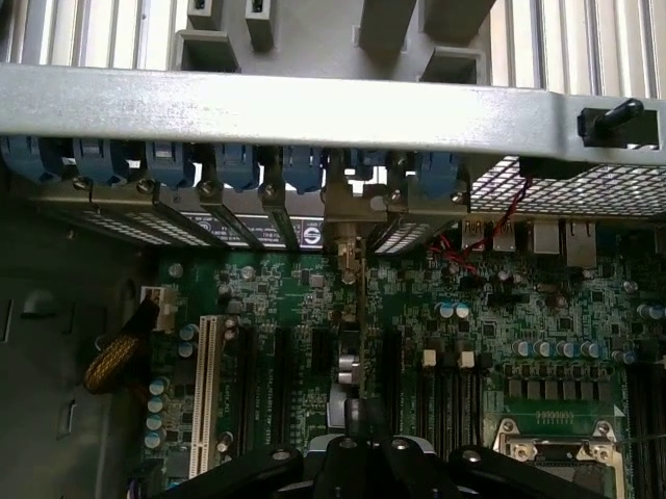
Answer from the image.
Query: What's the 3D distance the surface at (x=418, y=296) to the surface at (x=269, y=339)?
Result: 9.1 cm
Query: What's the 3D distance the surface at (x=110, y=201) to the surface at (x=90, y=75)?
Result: 4.9 cm
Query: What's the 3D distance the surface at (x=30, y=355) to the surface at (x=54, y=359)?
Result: 1.4 cm
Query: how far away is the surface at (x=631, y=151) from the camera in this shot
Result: 9.6 cm
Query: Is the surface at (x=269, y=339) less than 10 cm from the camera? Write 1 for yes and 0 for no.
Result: 0
